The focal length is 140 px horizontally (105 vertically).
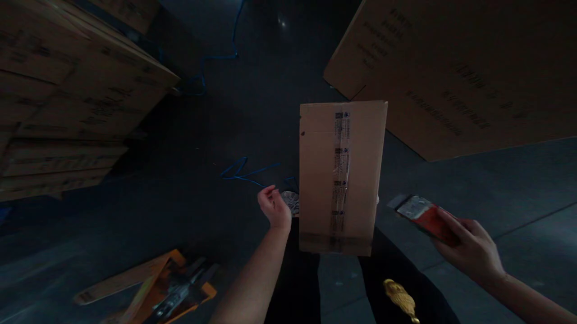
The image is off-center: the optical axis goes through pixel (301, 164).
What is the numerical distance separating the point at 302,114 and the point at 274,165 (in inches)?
25.54

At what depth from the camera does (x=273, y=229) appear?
35.3 centimetres

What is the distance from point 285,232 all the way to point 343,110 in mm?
456

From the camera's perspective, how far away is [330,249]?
18.49 inches

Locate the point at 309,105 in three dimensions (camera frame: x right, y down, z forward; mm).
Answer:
(24, -226, 401)

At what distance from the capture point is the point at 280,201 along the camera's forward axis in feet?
1.221

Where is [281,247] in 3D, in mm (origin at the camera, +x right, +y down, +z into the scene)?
(-47, 270, 342)

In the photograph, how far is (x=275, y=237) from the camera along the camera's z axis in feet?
1.140

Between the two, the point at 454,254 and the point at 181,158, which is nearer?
the point at 454,254

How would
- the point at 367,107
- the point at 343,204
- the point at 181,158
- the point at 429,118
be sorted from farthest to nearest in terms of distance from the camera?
the point at 181,158 → the point at 429,118 → the point at 343,204 → the point at 367,107

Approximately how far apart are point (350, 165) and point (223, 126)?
1.145 m

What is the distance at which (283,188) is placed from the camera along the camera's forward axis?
0.939 metres

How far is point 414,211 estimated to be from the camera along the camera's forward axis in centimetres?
29.6

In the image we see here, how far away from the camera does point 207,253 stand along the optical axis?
1.126 m

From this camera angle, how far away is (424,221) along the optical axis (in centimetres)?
28.7

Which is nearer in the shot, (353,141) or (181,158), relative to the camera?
(353,141)

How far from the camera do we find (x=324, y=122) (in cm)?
39.8

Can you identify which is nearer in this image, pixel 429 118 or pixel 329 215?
pixel 329 215

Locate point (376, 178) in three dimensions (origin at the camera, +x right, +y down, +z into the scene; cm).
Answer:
(22.2, 5.4, 41.5)

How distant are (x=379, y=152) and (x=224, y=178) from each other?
1026 millimetres

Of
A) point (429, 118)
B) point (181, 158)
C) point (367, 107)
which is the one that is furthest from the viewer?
point (181, 158)

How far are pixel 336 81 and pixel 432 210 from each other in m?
0.844

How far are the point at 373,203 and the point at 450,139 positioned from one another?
61.8cm
